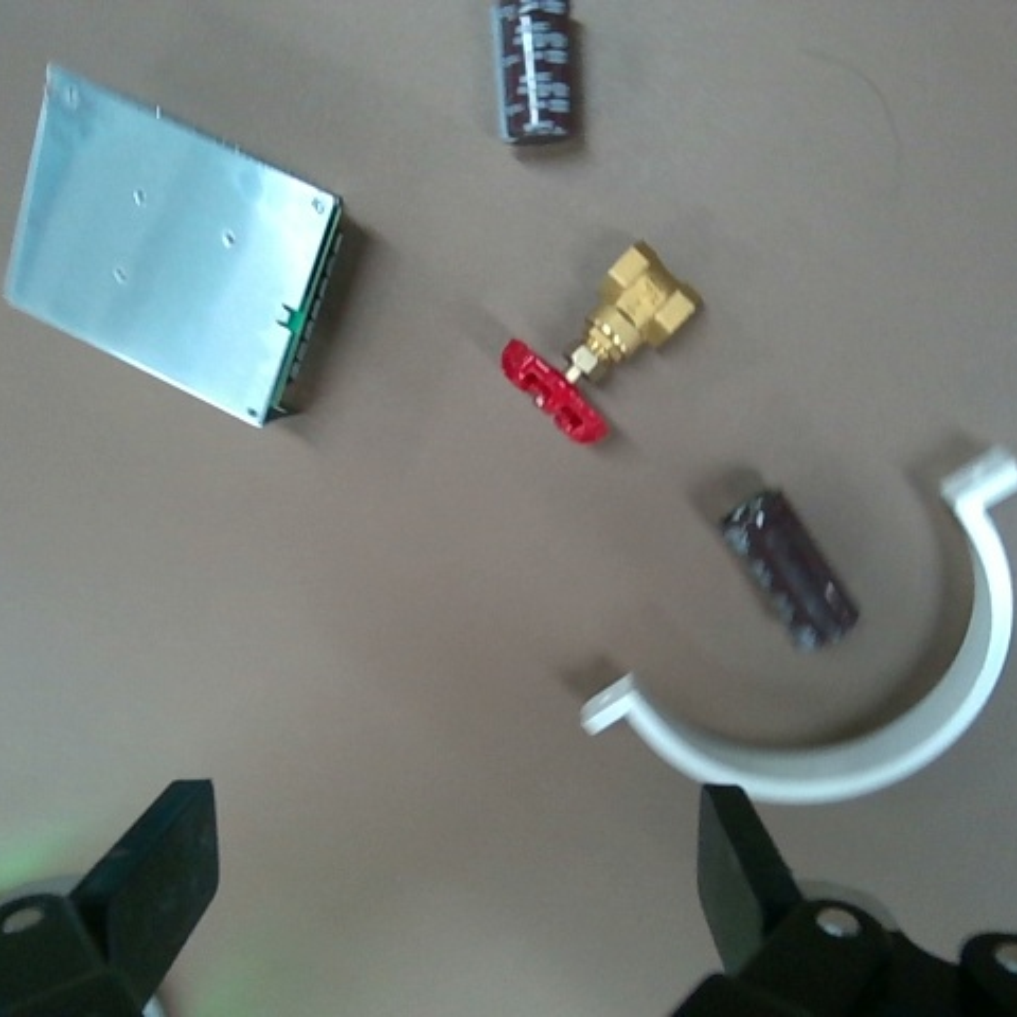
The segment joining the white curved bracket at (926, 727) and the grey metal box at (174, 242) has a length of 36.6 cm.
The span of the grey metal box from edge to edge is 13.4 cm.
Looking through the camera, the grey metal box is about 32.9 cm away.
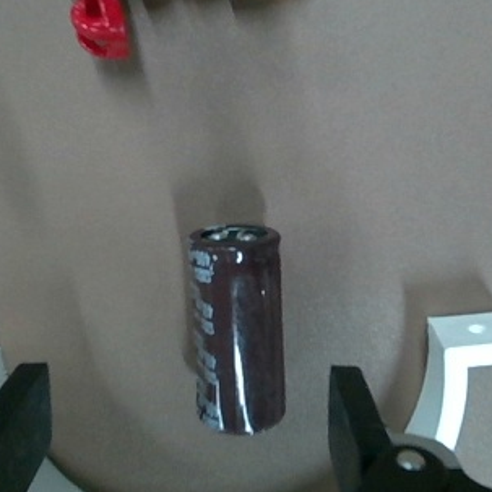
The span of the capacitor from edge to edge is 2.6 cm.
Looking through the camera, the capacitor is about 18.7 cm away.
